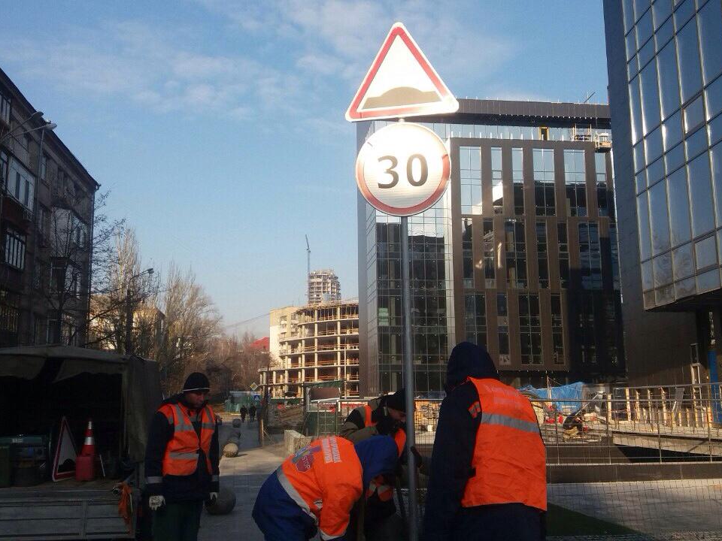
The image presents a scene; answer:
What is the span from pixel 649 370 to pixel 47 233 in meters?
29.8

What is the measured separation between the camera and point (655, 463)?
12660 millimetres

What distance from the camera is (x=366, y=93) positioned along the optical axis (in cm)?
511

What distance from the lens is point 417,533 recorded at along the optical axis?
4.59 meters

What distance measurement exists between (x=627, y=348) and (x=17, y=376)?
28.1m

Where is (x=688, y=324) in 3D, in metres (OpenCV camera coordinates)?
(12.22, 2.03, 27.56)

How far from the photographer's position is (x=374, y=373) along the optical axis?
66115 mm

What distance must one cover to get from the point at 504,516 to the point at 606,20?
105ft

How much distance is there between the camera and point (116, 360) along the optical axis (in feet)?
30.0

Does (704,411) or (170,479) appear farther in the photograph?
(704,411)

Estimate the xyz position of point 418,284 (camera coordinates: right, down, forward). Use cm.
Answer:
(495, 119, 6369)

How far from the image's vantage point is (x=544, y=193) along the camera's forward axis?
6492 centimetres

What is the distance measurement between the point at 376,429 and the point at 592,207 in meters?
63.2

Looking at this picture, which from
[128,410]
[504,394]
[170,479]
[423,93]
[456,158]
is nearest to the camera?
[504,394]

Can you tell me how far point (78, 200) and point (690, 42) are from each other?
28.2m

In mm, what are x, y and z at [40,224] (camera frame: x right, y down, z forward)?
(-16896, -2444, 39479)

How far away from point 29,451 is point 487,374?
741 centimetres

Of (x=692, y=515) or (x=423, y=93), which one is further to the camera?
(x=692, y=515)

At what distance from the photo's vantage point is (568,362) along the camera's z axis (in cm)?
6321

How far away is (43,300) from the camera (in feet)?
131

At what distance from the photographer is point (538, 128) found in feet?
219

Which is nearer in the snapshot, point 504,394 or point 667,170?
point 504,394

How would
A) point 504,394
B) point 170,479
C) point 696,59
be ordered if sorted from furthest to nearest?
point 696,59, point 170,479, point 504,394
